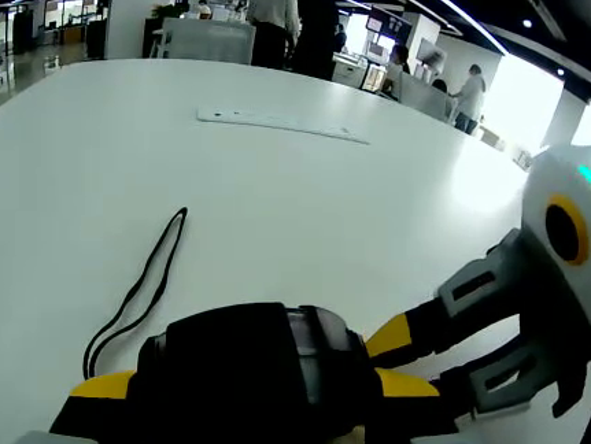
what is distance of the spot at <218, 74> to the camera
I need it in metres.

0.669 m

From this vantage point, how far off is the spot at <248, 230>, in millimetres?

227 mm

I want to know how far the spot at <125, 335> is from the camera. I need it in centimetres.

13.1 cm

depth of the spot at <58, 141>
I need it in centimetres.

25.8 cm

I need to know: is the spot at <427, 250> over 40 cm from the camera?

No

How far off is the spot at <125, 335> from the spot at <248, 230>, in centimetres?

12.5 cm

